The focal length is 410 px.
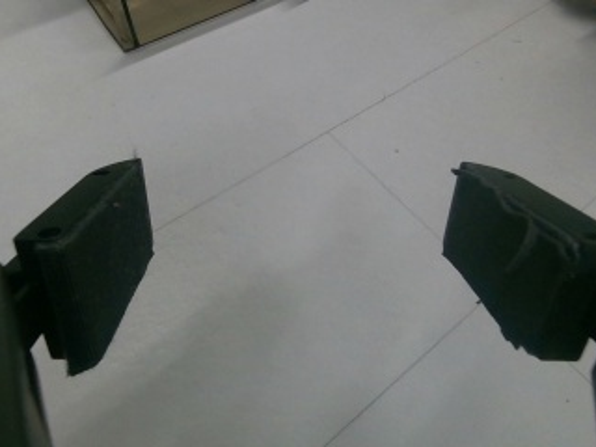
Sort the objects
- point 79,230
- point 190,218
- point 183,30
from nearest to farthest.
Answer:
point 79,230
point 190,218
point 183,30

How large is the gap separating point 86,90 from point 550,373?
218 millimetres

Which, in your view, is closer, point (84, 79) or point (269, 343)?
point (269, 343)

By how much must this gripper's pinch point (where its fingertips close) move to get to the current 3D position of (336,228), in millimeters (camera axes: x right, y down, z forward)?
(17, 6, 50)

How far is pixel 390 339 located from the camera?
13.8 cm

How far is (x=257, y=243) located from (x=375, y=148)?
0.226ft

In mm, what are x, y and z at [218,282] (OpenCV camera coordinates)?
(-28, 21, 143)

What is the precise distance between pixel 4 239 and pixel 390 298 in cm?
14.4

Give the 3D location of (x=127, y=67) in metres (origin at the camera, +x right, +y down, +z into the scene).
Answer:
(-0.083, -0.076, 0.192)

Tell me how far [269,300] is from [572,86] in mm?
186

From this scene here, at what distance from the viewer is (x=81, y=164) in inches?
6.39

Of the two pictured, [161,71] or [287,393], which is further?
[161,71]

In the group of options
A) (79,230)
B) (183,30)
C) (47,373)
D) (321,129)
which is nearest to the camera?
(79,230)

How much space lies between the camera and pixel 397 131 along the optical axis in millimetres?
185

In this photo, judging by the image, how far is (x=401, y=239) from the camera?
0.518 ft

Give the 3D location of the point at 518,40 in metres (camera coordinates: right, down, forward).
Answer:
(0.118, -0.098, 0.223)

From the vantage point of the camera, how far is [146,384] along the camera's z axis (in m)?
0.124

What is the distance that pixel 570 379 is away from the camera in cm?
13.8

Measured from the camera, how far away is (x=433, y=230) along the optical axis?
161 mm

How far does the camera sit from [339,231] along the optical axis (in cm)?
15.7

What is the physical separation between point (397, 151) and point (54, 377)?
15.5cm

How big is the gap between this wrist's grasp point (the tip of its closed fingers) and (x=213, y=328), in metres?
0.055

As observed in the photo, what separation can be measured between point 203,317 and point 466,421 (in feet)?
0.294

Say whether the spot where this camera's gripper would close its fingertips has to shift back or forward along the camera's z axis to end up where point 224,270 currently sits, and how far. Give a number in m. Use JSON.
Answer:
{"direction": "forward", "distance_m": 0.037}

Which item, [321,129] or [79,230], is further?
[321,129]

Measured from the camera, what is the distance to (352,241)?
0.510 ft

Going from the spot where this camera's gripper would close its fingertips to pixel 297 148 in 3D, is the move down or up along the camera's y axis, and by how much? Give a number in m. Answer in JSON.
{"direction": "up", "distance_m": 0.028}
